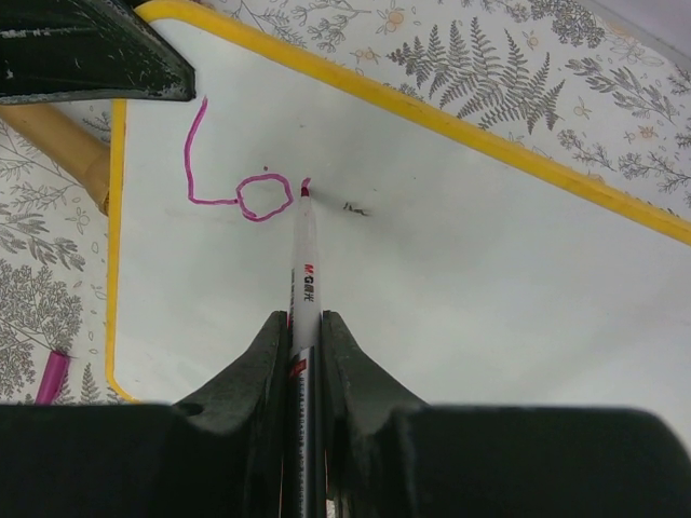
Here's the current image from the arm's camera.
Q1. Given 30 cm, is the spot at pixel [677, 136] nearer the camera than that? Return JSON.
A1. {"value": false}

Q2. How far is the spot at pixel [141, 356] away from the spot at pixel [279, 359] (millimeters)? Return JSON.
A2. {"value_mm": 223}

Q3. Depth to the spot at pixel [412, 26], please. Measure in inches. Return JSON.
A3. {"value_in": 16.3}

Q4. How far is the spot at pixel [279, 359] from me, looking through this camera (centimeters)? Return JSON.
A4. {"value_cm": 10.3}

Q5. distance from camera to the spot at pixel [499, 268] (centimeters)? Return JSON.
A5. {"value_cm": 19.4}

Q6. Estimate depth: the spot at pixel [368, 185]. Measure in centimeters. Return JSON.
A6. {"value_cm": 18.2}

